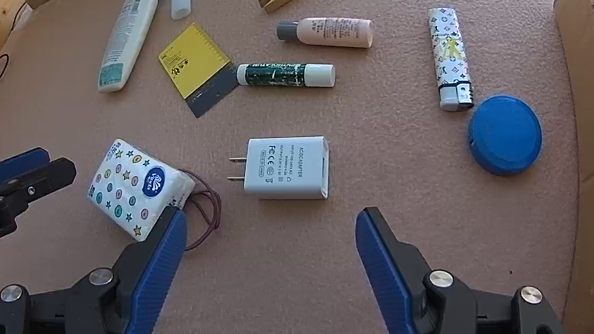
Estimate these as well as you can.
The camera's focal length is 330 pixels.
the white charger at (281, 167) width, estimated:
4.9 centimeters
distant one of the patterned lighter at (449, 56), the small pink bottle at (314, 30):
the small pink bottle
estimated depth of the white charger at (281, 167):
18.9 centimeters
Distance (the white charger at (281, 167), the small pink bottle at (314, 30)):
10.5 centimeters
